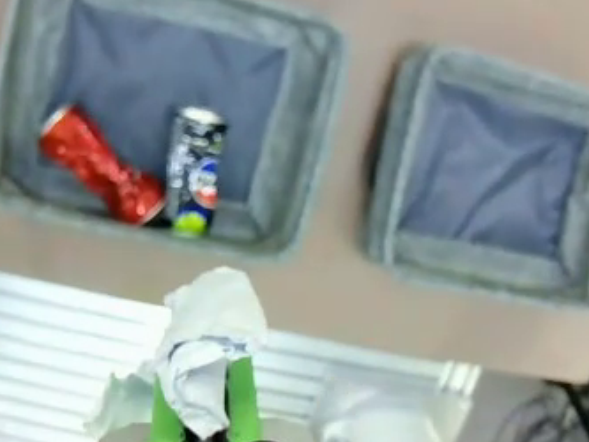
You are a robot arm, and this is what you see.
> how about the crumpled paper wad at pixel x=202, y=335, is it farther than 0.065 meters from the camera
Yes
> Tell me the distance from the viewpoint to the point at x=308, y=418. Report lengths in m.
About 0.883 meters
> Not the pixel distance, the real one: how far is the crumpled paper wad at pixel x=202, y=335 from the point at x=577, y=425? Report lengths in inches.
About 84.2 inches
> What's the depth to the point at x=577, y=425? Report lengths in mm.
About 1924 millimeters
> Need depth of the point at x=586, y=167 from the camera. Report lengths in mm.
About 698 millimeters
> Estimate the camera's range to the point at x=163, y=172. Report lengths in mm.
About 607 millimeters
